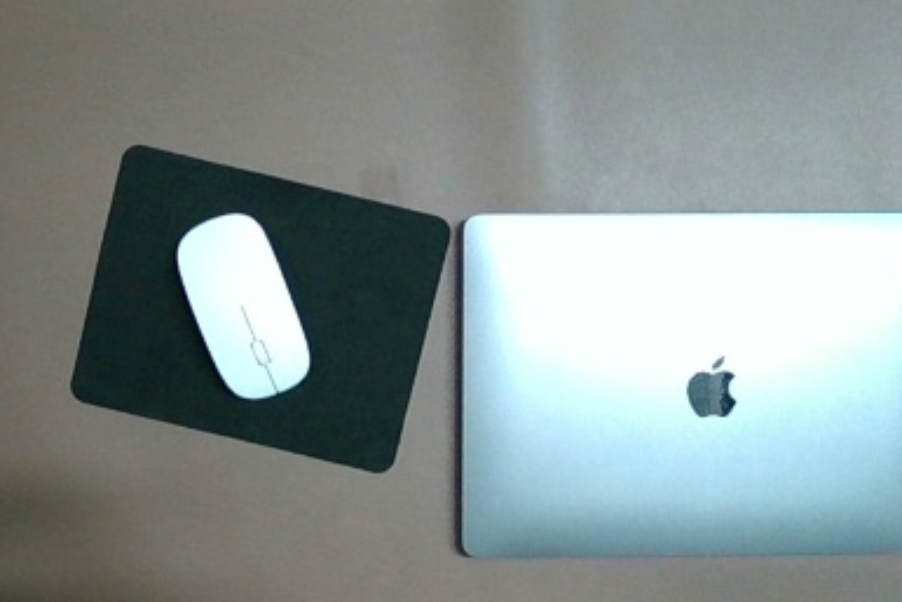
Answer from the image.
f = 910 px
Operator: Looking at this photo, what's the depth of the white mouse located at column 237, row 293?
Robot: About 535 millimetres
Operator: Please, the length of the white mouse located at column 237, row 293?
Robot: About 110 millimetres
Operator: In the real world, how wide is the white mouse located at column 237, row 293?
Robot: About 57 millimetres
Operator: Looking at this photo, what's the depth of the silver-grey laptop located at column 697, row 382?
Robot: About 552 millimetres
